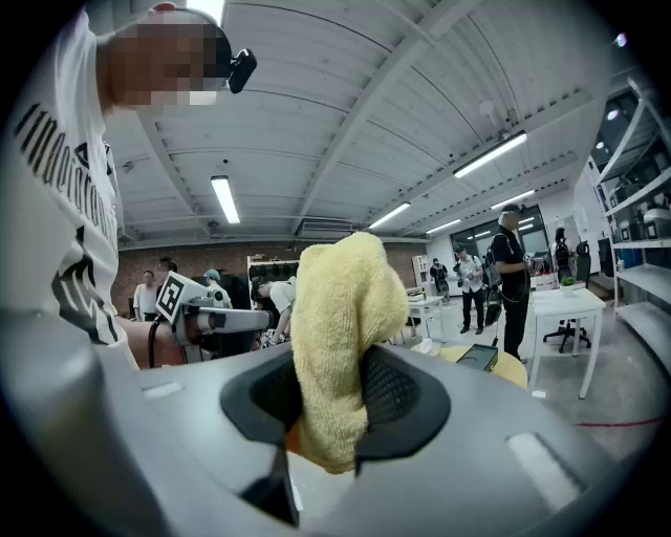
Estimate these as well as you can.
Out of the surface at (345,147) and the surface at (206,224), which one is the farther away?
the surface at (206,224)
Out of the surface at (429,209) and the surface at (358,197), which one is the farther away?
the surface at (429,209)
Out of the surface at (234,237) and the surface at (341,145), which one is the farther away?
the surface at (234,237)
